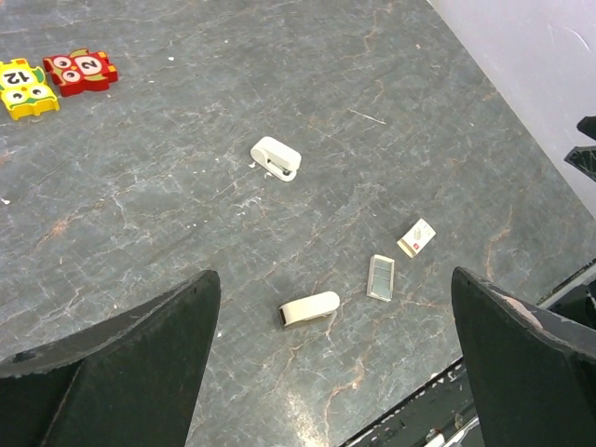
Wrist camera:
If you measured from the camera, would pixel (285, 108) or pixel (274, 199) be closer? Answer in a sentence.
Weighing pixel (285, 108) against pixel (274, 199) for camera distance, the nearer is pixel (274, 199).
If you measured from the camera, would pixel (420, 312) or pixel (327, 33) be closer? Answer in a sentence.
Weighing pixel (420, 312) against pixel (327, 33) for camera distance, the nearer is pixel (420, 312).
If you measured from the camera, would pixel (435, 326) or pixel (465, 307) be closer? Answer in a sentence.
Weighing pixel (435, 326) against pixel (465, 307) for camera distance, the nearer is pixel (465, 307).
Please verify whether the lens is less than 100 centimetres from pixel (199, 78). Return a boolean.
true
